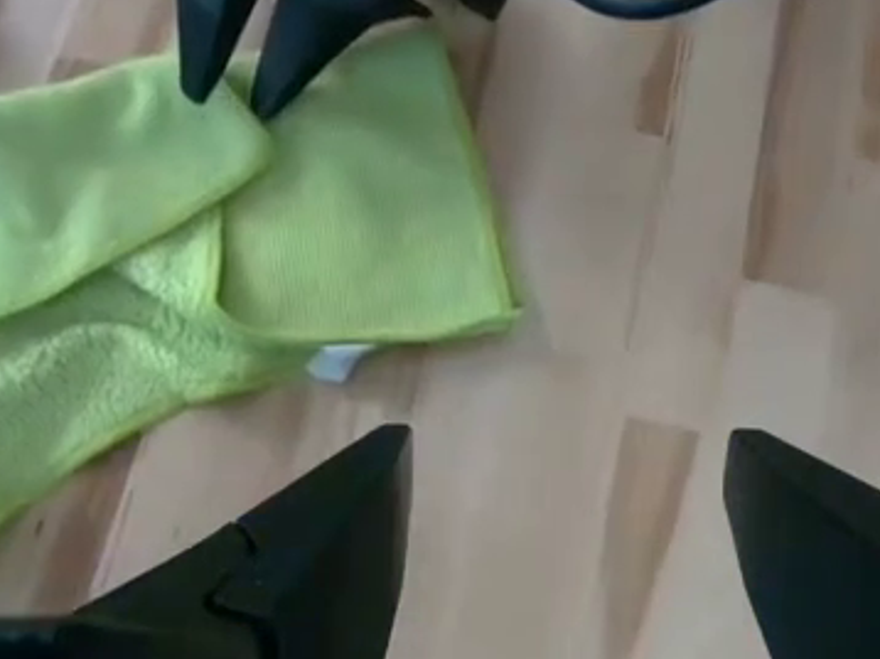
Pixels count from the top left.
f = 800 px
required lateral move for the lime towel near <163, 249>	Left.
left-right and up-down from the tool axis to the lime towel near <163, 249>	Left: 5.9 in, down: 0.9 in.
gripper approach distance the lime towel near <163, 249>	8.3 in.
